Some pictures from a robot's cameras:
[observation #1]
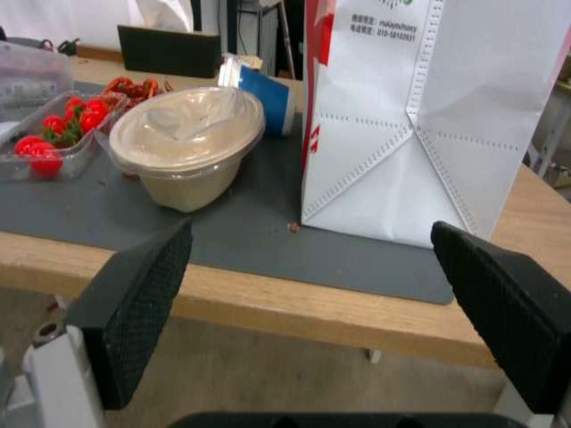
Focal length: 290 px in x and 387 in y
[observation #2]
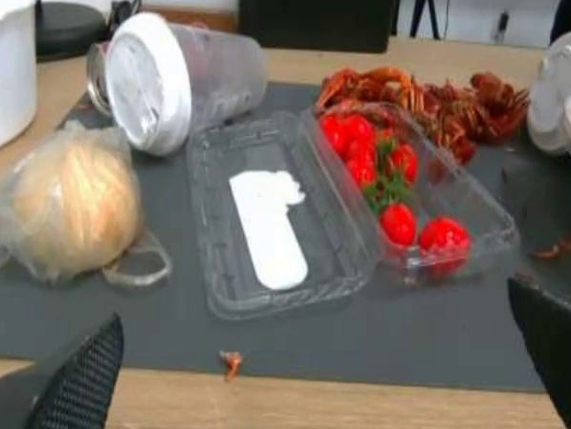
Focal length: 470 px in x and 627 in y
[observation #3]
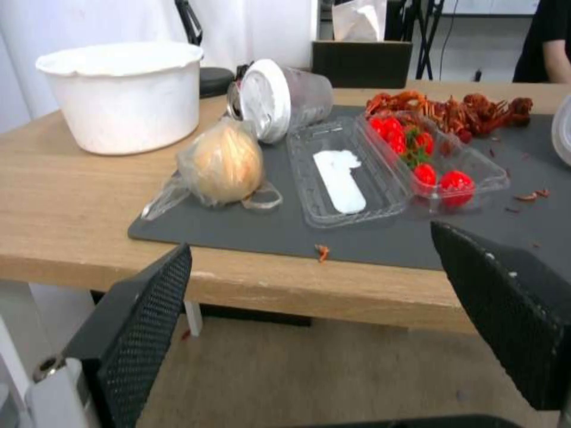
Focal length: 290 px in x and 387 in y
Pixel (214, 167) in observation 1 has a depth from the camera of 29.8 cm.
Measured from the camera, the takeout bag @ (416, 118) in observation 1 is 28.4 cm away.
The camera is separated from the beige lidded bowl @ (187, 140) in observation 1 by 29.7 cm.
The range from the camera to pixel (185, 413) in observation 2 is 23.0 cm.
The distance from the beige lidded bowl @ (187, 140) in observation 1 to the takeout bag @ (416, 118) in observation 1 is 23.2 cm.
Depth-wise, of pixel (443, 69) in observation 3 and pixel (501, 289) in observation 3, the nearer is pixel (501, 289) in observation 3.
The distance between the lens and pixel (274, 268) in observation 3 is 24.9 cm.
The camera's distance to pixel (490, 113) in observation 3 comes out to 48.0 cm.
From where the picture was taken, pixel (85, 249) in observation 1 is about 28.4 cm away.
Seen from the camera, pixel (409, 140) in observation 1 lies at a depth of 29.3 cm.
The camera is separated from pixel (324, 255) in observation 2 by 32.7 cm.
